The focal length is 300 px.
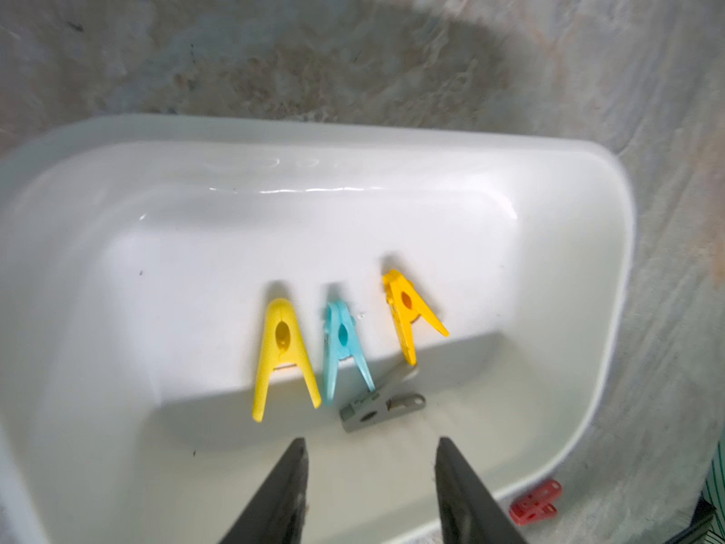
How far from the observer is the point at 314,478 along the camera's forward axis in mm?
164

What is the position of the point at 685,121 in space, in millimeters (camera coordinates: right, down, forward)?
(260, -113, 239)

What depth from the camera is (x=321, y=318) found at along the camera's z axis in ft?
0.559

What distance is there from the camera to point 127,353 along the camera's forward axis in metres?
0.140

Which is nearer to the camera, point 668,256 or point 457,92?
point 457,92

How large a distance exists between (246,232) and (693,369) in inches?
19.62

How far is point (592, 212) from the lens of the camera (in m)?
0.154

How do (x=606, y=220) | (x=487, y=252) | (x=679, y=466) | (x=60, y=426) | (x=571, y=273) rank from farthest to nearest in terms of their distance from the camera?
(x=679, y=466) → (x=487, y=252) → (x=571, y=273) → (x=606, y=220) → (x=60, y=426)

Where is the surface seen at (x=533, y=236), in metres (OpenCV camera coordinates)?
(0.111, -0.021, 0.194)

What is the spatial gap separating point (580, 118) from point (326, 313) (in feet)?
0.682

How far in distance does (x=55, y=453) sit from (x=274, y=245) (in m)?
0.100

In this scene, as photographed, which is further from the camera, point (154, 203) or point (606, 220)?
point (606, 220)

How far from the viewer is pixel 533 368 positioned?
0.661ft

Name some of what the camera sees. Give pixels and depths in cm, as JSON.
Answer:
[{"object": "red clothespin", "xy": [536, 501], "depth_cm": 27.8}, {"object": "grey clothespin", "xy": [381, 405], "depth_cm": 19.1}]

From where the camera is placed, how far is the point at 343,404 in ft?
0.614

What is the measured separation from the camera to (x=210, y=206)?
0.139m

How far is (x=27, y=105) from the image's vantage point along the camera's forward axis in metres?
0.116

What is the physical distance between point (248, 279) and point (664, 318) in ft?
1.271
